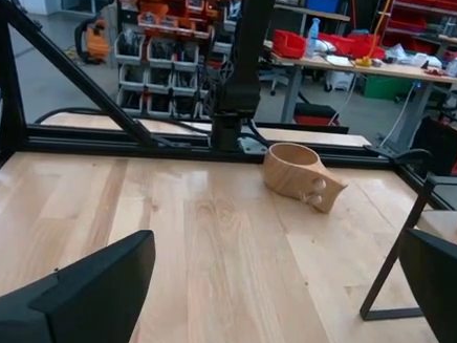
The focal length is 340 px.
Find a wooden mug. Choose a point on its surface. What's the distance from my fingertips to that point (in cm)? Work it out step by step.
Where the fingertips would meet: at (276, 242), depth ~ 10.9 cm
Wooden mug: at (299, 178), depth ~ 53.4 cm
Ahead = object depth - fingertip depth = 53.4 - 10.9 = 42.5 cm
Right of the fingertips ~ 7.7 cm
Down from the fingertips ~ -2.8 cm
Straight-line distance = sqrt(ahead**2 + right**2 + down**2) = sqrt(42.5**2 + 7.7**2 + (-2.8)**2) = 43.3 cm
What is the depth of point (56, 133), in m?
0.60
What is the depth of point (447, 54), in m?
3.56
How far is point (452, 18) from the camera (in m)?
3.98
